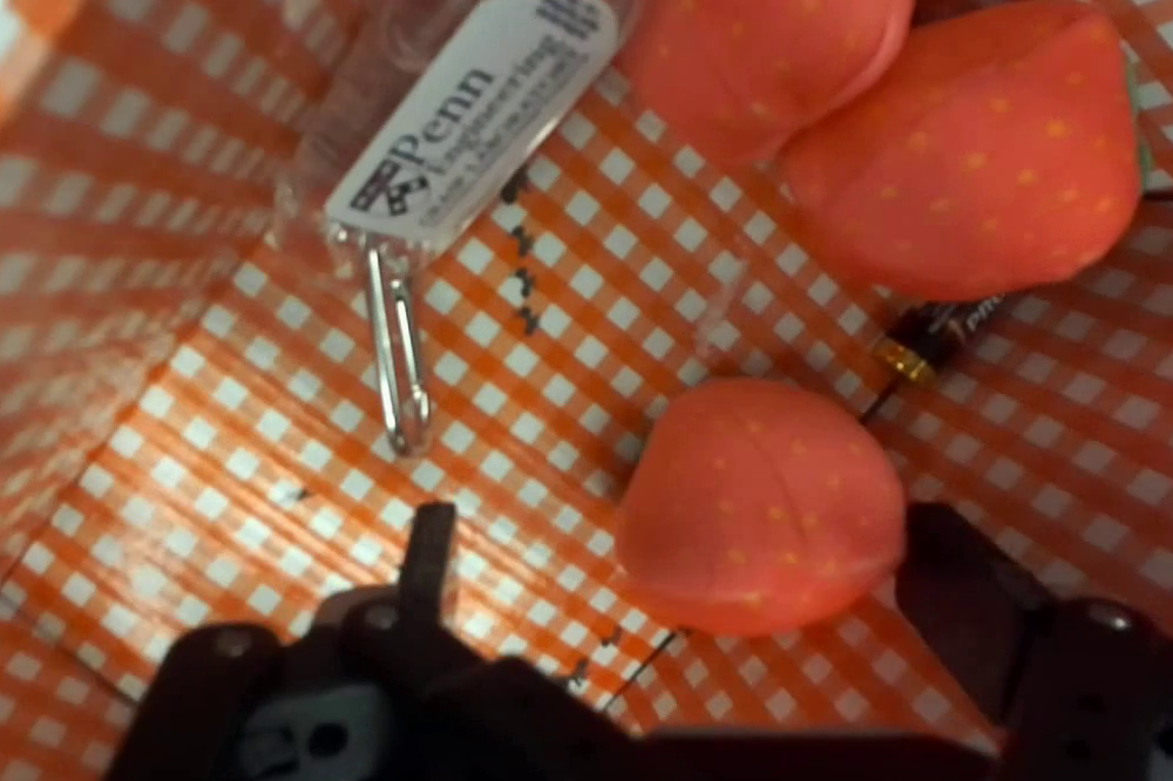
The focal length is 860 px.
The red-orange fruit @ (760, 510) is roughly 0.05 metres across.
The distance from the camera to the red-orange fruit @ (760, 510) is 0.15 metres.
